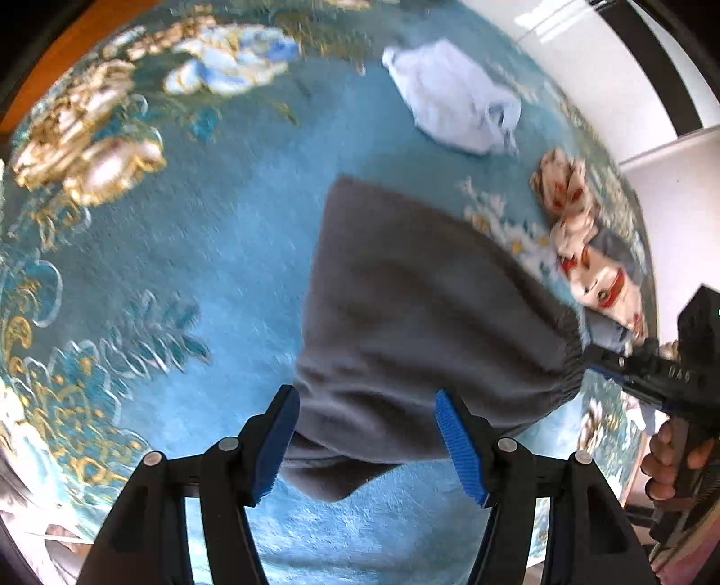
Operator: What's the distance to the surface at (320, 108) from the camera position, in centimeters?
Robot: 25.0 cm
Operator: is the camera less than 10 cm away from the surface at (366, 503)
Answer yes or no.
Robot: no
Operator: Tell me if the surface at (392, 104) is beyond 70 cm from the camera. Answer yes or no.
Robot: no
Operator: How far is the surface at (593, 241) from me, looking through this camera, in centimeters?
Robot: 36.0 cm
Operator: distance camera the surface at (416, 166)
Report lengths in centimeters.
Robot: 28.7 cm
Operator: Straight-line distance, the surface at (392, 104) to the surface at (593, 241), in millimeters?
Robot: 414 mm
